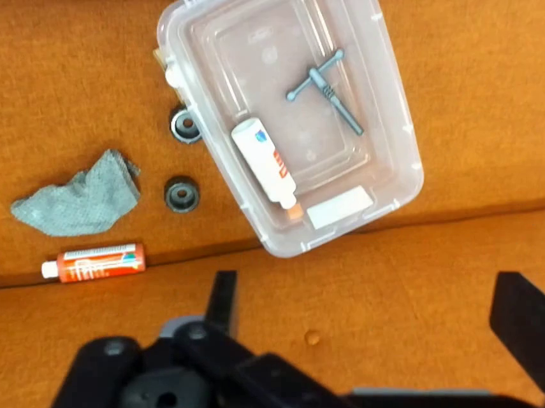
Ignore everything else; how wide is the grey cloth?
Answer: Somewhere near 0.102 meters.
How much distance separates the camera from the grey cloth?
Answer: That's 0.779 meters.
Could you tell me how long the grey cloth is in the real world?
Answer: close to 0.193 meters
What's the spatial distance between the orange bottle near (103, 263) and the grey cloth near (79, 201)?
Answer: roughly 0.122 meters
